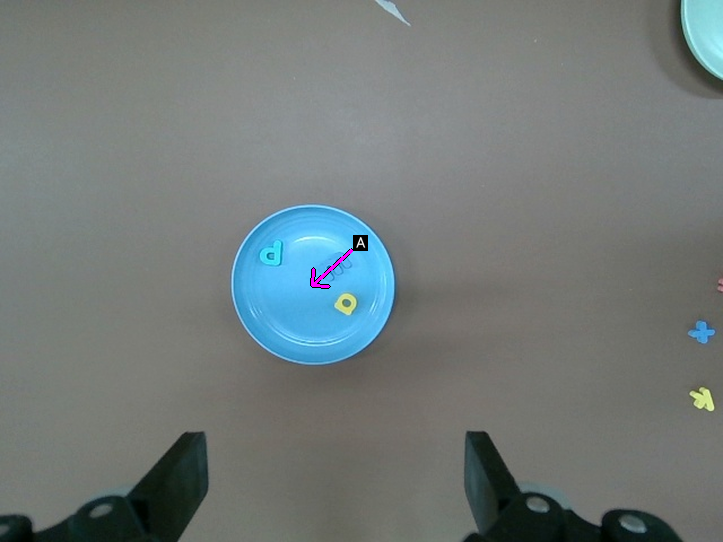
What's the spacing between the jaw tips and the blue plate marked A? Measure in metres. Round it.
About 0.39 m.
